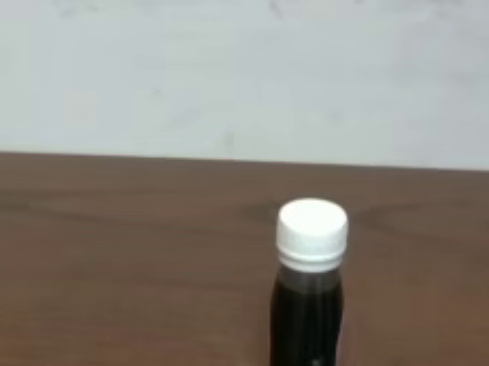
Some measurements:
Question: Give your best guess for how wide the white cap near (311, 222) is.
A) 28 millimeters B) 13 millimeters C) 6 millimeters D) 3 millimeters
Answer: A)

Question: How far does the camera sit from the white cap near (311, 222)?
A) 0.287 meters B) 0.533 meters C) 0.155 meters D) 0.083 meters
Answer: A)

